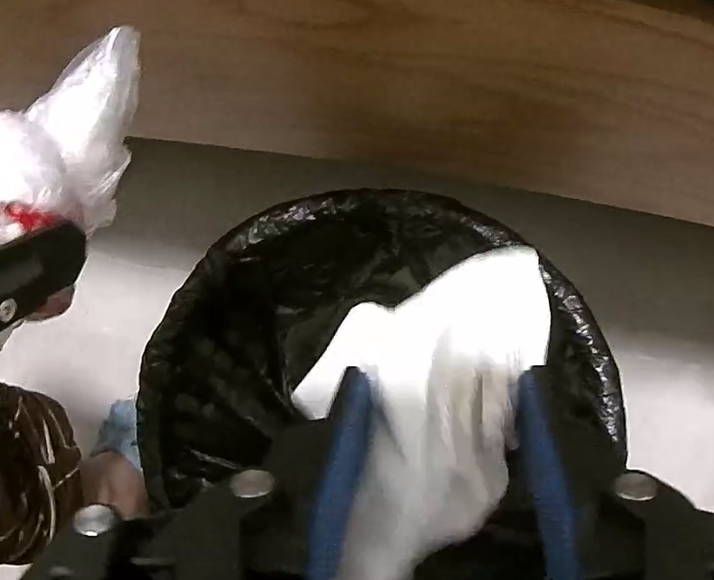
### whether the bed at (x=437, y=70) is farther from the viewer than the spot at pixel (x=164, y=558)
Yes.

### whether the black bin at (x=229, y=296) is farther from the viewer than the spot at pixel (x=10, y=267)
Yes.

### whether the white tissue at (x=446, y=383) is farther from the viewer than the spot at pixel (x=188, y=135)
No.

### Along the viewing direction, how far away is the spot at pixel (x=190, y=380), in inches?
13.1 inches.

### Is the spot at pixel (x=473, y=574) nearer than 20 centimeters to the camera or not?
No.

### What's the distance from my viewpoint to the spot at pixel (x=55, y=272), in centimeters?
12.7 centimeters.

